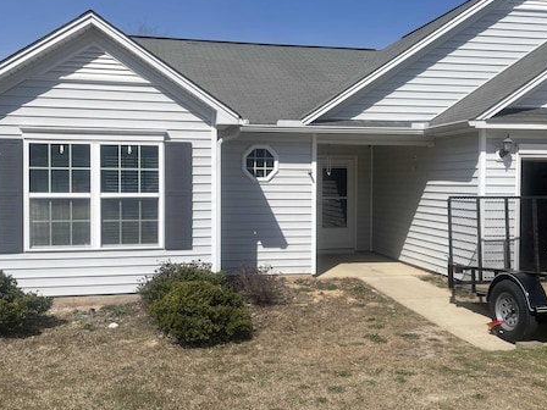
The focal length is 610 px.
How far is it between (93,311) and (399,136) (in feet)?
22.5

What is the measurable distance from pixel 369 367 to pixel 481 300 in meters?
3.23

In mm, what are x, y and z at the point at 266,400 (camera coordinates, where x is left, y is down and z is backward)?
(61, 1806, -5617)

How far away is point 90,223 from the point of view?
952cm

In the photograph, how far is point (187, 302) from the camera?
7.42 meters

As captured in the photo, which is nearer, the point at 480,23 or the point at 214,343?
the point at 214,343

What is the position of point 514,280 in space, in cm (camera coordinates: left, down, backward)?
(-298, 93, -749)

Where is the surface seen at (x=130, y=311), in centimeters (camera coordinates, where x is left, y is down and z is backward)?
(209, 156, -889)

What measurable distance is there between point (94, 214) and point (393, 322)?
482 cm

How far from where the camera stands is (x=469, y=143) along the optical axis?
35.9ft

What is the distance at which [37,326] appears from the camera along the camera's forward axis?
8194mm

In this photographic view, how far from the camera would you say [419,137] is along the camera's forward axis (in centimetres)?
1235

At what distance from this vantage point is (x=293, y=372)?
641 cm

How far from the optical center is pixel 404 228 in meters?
13.6

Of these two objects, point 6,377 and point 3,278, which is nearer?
point 6,377

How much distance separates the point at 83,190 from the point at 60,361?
131 inches

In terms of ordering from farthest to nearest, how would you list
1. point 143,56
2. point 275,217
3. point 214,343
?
point 275,217, point 143,56, point 214,343

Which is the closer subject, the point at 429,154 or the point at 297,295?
the point at 297,295

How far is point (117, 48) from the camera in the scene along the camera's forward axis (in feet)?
31.0

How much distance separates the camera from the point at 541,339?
25.2 feet

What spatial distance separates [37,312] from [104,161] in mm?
2528

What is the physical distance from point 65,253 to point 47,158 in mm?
1505

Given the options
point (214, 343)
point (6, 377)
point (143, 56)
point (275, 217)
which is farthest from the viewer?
point (275, 217)
